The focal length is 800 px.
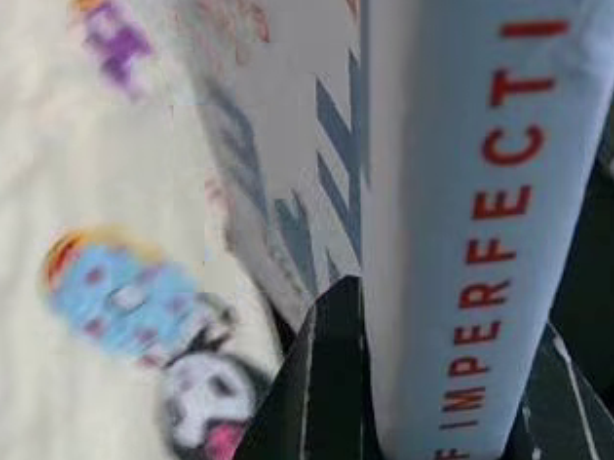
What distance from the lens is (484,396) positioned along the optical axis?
0.226 ft

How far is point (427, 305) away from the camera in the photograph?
2.43 inches

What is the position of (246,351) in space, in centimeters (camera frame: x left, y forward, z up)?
(5.0, 69.1, -10.3)

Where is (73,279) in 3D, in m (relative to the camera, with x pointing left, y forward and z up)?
(0.161, 0.567, -0.034)

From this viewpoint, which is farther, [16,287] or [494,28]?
[16,287]

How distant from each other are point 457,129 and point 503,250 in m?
0.010

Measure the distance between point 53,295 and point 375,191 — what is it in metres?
0.516

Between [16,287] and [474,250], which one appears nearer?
[474,250]

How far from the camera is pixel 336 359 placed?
8.0cm

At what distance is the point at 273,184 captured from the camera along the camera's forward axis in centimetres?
17.8

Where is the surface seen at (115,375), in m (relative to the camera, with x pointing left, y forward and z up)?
(0.126, 0.547, -0.096)

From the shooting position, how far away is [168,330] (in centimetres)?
62.4

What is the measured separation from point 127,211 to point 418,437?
623 mm

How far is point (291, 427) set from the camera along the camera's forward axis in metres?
0.073

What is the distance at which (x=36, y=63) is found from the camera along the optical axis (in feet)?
2.240

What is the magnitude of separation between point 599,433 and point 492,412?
11 mm

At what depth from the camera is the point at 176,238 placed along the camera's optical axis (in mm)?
710

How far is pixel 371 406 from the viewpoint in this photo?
7.6 centimetres

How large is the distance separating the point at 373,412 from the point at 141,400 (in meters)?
0.500
